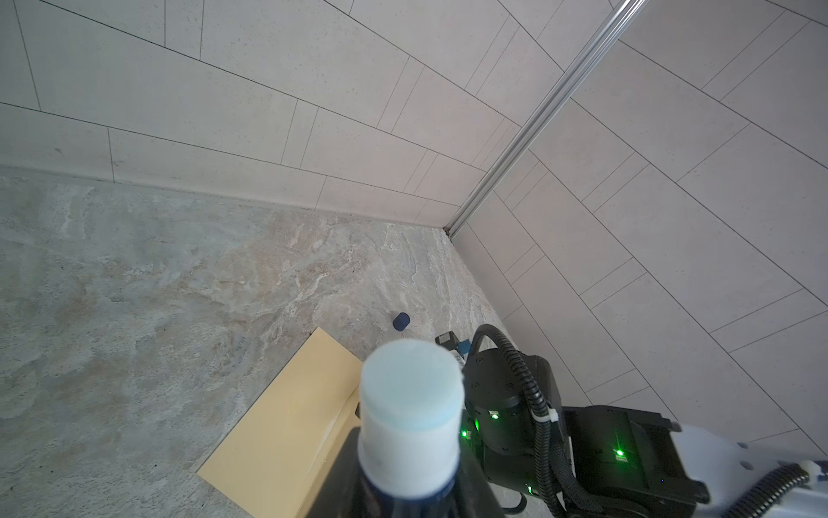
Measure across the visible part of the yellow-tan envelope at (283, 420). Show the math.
True span ≈ 11.0 cm
Opposite edges: (257, 399), (327, 456)
Span in pixels = √((327 − 257)² + (456 − 399)²) = 90 px
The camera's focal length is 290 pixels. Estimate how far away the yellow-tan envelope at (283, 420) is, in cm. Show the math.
Depth = focal length × true span ÷ span in pixels = 290 × 11.0 ÷ 90 = 35.4 cm
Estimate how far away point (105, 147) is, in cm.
42.3
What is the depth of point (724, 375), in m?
0.515
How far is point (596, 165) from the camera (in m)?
0.653
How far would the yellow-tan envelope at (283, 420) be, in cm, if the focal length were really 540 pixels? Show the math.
Depth = focal length × true span ÷ span in pixels = 540 × 11.0 ÷ 90 = 66.0 cm
